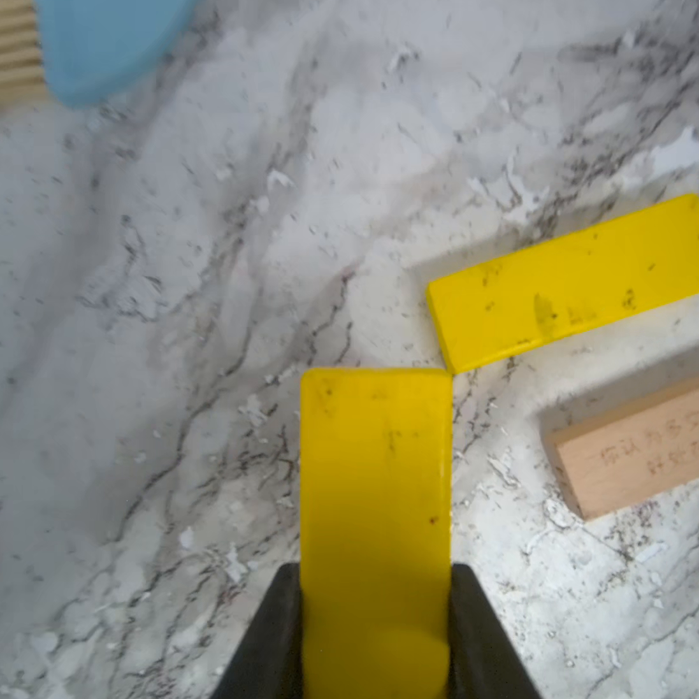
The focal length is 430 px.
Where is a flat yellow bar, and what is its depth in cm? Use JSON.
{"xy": [575, 282], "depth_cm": 13.7}
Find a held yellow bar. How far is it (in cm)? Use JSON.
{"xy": [374, 480], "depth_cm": 7.5}
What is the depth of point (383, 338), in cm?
15.4
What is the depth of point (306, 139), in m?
0.159
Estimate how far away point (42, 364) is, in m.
0.160
